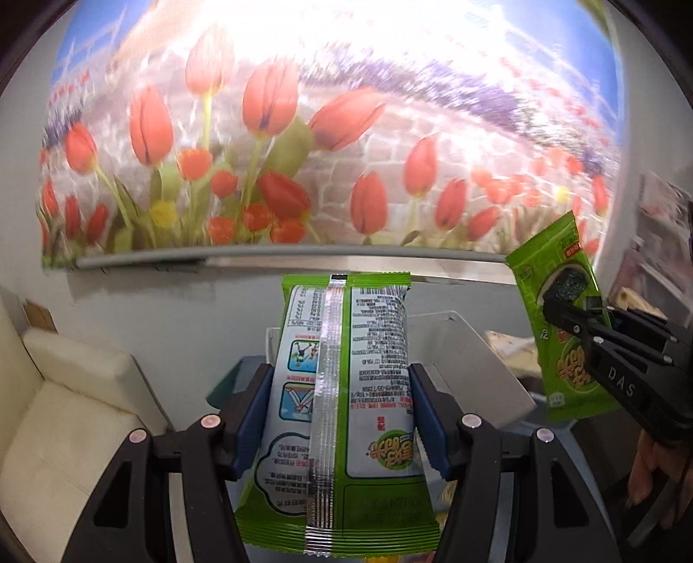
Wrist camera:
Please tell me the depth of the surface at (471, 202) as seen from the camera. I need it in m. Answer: 0.403 m
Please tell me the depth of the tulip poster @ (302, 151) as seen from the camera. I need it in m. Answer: 0.330 m
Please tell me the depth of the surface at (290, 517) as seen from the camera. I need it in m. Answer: 0.068 m
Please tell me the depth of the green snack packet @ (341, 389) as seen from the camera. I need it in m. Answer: 0.101 m
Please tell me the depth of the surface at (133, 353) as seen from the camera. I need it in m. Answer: 0.532 m
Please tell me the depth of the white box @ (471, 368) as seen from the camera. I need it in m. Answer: 0.352 m
